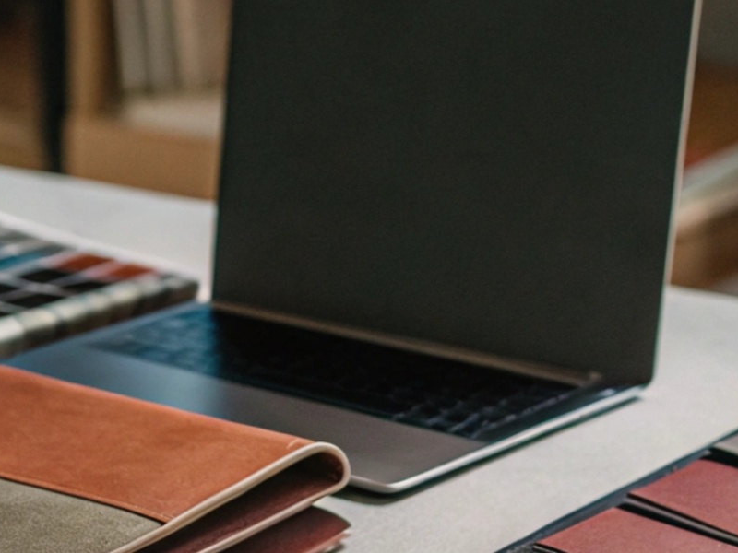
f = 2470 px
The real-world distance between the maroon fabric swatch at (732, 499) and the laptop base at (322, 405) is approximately 20.0 cm.
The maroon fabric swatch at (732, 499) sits 97.5 cm from the camera.
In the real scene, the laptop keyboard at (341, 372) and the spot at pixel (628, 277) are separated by 13.8 cm, point to point.
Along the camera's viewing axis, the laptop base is 109.6 cm out.
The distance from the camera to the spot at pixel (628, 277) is 112.3 cm.
